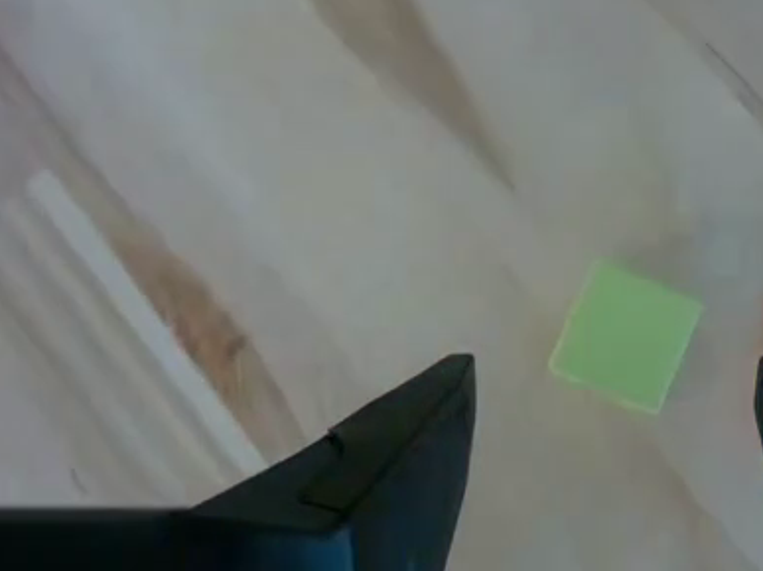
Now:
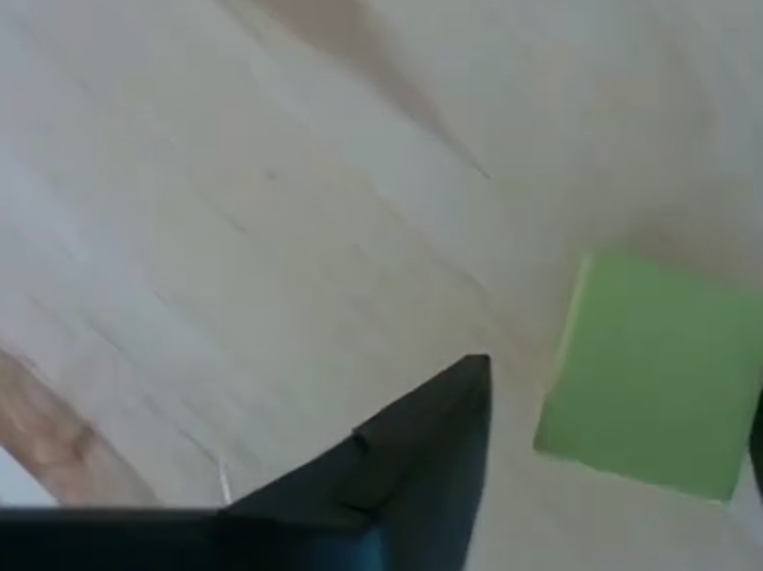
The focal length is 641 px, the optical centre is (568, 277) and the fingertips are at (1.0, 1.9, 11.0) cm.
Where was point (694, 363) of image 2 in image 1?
[648, 332]
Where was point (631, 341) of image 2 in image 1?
[614, 315]
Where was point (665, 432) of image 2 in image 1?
[627, 368]
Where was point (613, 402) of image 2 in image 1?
[599, 348]
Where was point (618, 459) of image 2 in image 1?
[598, 381]
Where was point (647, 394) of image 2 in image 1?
[619, 346]
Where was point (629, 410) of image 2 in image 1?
[608, 354]
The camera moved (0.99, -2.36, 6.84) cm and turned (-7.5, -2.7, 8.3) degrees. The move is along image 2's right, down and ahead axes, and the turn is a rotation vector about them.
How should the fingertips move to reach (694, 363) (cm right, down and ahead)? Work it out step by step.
Match in image 1: (648, 332)
Lens distortion: small
Corrected for the turn = (648, 332) rotated by (7.5, 2.7, -8.3) degrees = (680, 234)
Disparity in y = 234 - 363 = -129 px
Pixels from centre = 234 - 277 = -43 px
Depth = (focal length · move down - pixels from centre · move ahead) / disparity = (641 · (-2.36) - (-43) · 6.84) / (-129) = (-1512.76 - (-294.12)) / (-129) = -1218.64 / (-129) = 9.4 cm
Right of the camera = (x - centre x) · depth / focal length = (694 - 568) · 9.4 / 641 = 1.8 cm
Down from the camera = (y - centre y) · depth / focal length = (363 - 277) · 9.4 / 641 = 1.3 cm
From the fingertips = (right, down, depth) - fingertips = (1.8, 1.3, 9.4) - (1.0, 1.9, 11.0) = (0.8, -0.6, -1.6) cm
Between the fingers? maybe
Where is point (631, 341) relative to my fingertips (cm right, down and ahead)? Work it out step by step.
Match in image 1: (614, 315)
Lens distortion: small
Corrected for the turn = (614, 315) rotated by (7.5, 2.7, -8.3) degrees = (643, 222)
Disparity in y = 222 - 341 = -119 px
Pixels from centre = 222 - 277 = -55 px
Depth = (focal length · move down - pixels from centre · move ahead) / disparity = (641 · (-2.36) - (-55) · 6.84) / (-119) = (-1512.76 - (-376.2)) / (-119) = -1136.56 / (-119) = 9.6 cm
Right of the camera = (x - centre x) · depth / focal length = (631 - 568) · 9.6 / 641 = 0.9 cm
Down from the camera = (y - centre y) · depth / focal length = (341 - 277) · 9.6 / 641 = 1.0 cm
From the fingertips = (right, down, depth) - fingertips = (0.9, 1.0, 9.6) - (1.0, 1.9, 11.0) = (-0.1, -0.9, -1.4) cm
Between the fingers? maybe
